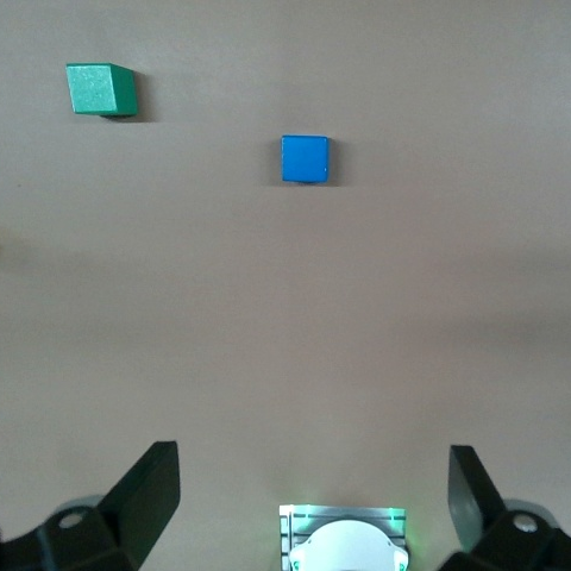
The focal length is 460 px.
the blue block seen at <302, 151> fingertip range: 40.7 centimeters
